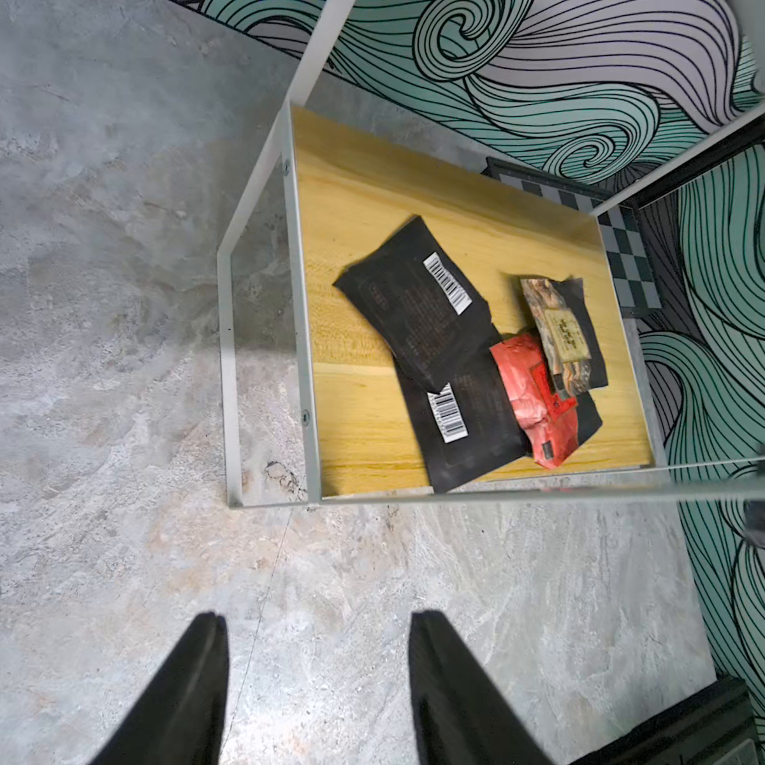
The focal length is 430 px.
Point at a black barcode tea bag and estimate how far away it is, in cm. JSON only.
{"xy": [410, 291], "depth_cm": 23.4}
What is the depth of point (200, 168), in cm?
38.4
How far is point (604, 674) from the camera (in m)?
0.49
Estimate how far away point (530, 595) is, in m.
0.46
